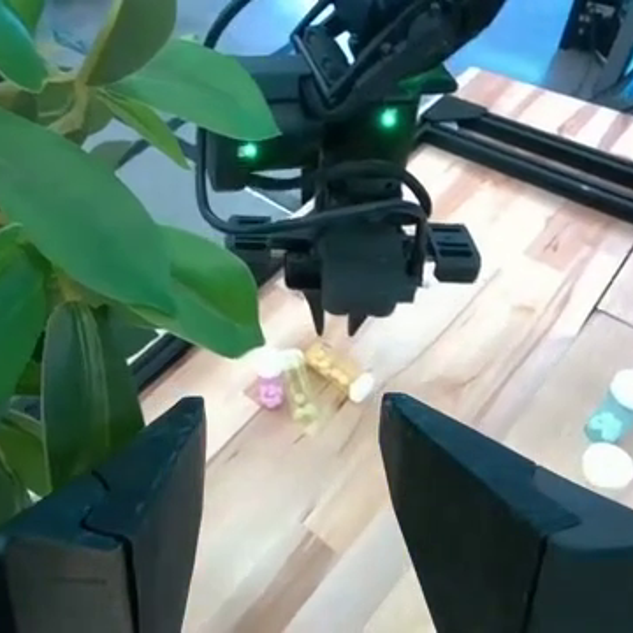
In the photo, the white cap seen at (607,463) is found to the right of the gripper.
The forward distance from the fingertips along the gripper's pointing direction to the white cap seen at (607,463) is 20 cm.
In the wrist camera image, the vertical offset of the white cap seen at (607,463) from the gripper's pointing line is 14 cm down.
